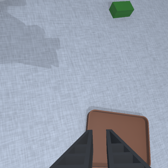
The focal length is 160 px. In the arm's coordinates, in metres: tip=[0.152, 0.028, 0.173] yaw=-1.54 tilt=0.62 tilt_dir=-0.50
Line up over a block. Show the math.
Block: at (121, 9)
Where the gripper would land if it went straight down: (66, 142)
Gap right in the picture: about 0.112 m
Gap up in the picture: about 0.294 m
Picture right, in the arm's axes = (cos(yaw), sin(yaw)) = (cos(-1.54), sin(-1.54)) = (0.031, -1.000)
Picture up, in the arm's axes = (-sin(yaw), cos(yaw)) = (1.000, 0.031)
Move = gap right * picture right + gap up * picture up = 0.112 * (0.031, -1.000) + 0.294 * (1.000, 0.031) = (0.297, -0.103) m
Goal = tip + move = (0.152, 0.028) + (0.297, -0.103) = (0.449, -0.075) m
Distance to move = sqrt(0.297^2 + (-0.103)^2) = 0.314 m
Already lined up (within 0.02 m)? 0.314 >= 0.02, so no
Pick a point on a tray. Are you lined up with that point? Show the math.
Tray: at (123, 127)
Where the gripper would land if it went straight down: (66, 142)
Gap right in the picture: about 0.104 m
Gap up in the picture: about 0.024 m
Picture right, in the arm's axes = (cos(yaw), sin(yaw)) = (cos(-1.54), sin(-1.54)) = (0.031, -1.000)
Picture up, in the arm's axes = (-sin(yaw), cos(yaw)) = (1.000, 0.031)
Move = gap right * picture right + gap up * picture up = 0.104 * (0.031, -1.000) + 0.024 * (1.000, 0.031) = (0.027, -0.103) m
Goal = tip + move = (0.152, 0.028) + (0.027, -0.103) = (0.179, -0.075) m
Distance to move = sqrt(0.027^2 + (-0.103)^2) = 0.106 m
Lined up (within 0.02 m)? 0.106 >= 0.02, so no
